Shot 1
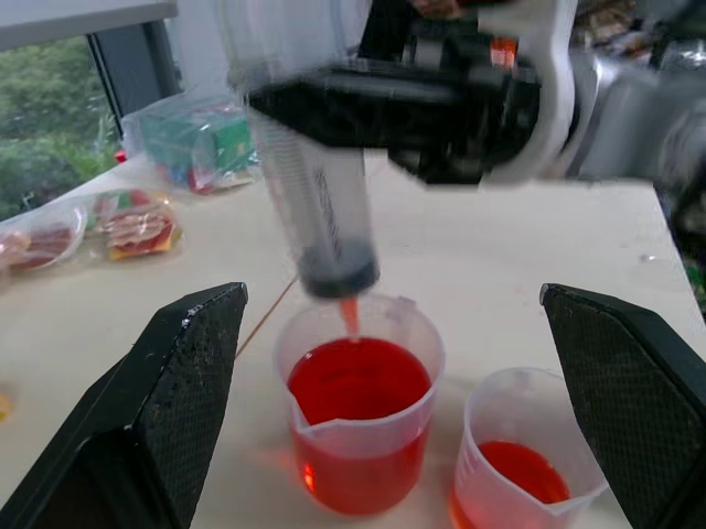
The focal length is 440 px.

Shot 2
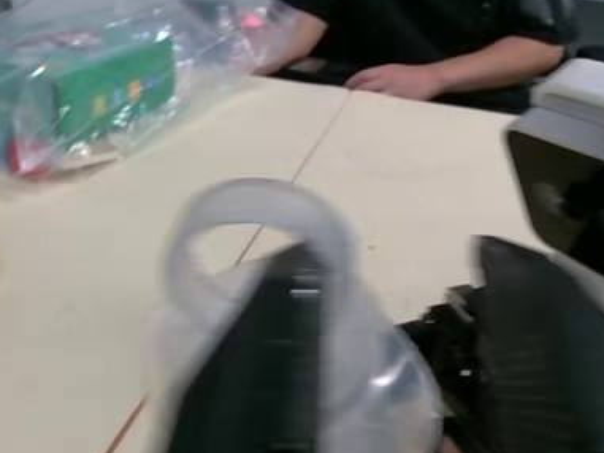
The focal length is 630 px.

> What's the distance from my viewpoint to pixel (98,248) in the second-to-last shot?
45.2 cm
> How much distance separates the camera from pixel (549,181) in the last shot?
14.8 cm
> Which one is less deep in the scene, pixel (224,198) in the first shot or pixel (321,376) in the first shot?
pixel (321,376) in the first shot
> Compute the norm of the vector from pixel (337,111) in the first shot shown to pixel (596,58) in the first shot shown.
11.6 cm
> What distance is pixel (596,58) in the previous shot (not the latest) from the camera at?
17.2 cm
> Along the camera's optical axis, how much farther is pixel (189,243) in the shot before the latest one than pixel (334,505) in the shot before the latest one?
23.0 cm
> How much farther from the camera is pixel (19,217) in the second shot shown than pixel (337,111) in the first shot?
33.7 cm
